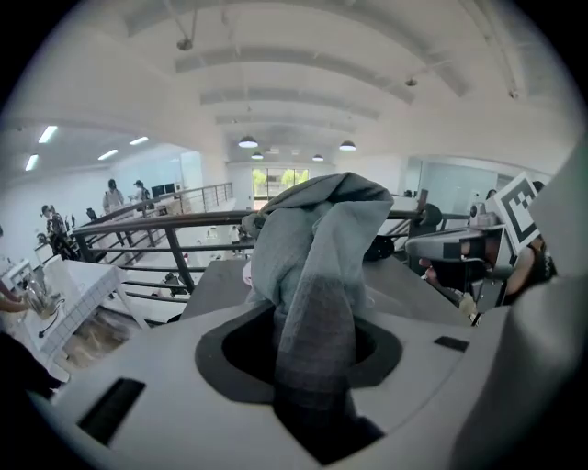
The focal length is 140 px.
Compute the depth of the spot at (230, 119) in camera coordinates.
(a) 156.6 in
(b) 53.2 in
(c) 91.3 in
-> (a)
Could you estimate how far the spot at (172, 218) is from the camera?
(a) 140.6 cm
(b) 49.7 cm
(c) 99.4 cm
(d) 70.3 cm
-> (d)
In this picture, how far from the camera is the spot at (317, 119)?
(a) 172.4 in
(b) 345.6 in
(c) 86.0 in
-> (a)
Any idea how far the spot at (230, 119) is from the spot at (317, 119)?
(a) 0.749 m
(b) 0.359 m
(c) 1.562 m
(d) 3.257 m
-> (d)
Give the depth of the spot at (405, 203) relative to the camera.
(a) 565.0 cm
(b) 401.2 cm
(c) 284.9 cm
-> (c)
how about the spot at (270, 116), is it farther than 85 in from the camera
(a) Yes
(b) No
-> (a)
